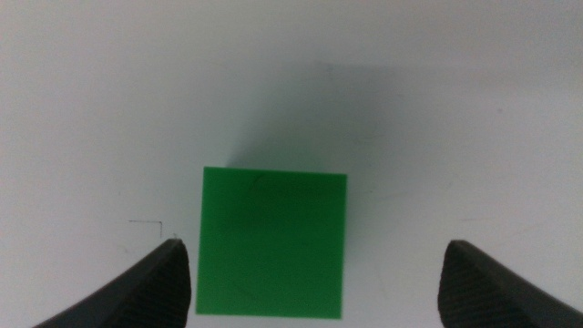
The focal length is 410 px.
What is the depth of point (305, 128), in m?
0.187
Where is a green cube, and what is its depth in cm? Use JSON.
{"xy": [271, 253], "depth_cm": 14.3}
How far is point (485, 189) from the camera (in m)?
0.192
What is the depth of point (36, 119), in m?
0.179
